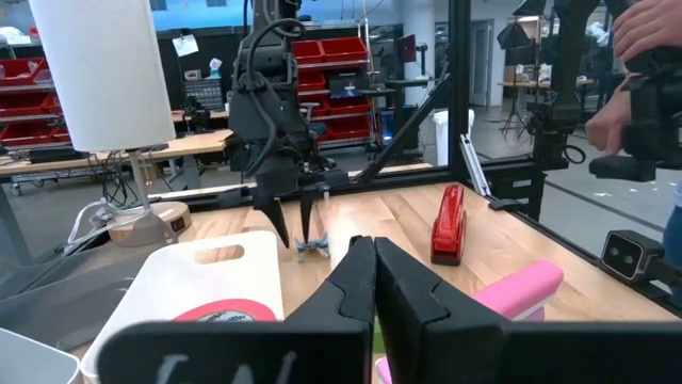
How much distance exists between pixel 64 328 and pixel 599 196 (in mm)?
3368

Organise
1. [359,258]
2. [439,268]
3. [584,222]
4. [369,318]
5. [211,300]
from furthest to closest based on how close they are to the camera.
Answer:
[584,222], [439,268], [211,300], [359,258], [369,318]

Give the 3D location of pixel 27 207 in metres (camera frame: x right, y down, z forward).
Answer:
(-3.210, 0.121, 3.459)

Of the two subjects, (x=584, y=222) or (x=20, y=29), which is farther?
(x=20, y=29)

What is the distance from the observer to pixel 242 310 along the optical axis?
0.357 m

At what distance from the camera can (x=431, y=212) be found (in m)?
0.636

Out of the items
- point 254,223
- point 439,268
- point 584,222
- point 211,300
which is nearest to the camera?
point 211,300

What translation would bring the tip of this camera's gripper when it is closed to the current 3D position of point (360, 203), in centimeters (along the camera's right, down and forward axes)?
(2.4, -0.3, 59.5)

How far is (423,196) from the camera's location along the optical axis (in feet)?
2.334

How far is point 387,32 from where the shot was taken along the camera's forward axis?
4.058m

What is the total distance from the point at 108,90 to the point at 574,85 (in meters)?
0.913

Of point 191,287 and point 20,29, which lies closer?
point 191,287

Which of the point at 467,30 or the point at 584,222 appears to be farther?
the point at 584,222

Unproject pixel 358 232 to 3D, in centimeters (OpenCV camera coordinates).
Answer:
(2.5, 6.1, 58.0)

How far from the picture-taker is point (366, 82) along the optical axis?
13.021 ft

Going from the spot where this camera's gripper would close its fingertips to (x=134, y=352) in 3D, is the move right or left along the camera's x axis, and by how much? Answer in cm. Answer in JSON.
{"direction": "left", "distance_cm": 3.1}

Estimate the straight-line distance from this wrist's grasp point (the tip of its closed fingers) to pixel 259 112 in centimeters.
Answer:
31.6

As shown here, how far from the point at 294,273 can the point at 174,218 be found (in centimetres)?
29.2

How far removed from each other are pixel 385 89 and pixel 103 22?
3242 mm

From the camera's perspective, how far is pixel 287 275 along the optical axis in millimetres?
470

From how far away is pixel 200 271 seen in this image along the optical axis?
410mm

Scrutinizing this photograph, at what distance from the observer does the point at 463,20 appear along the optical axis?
675 millimetres

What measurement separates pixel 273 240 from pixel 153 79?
0.375 metres

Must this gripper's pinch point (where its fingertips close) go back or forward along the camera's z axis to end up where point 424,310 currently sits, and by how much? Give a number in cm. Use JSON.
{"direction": "back", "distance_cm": 4.8}

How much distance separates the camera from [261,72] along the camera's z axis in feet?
1.464

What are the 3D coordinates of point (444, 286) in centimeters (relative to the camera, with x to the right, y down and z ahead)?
(2.1, 1.9, 7.1)

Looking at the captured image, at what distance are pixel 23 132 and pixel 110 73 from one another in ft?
15.092
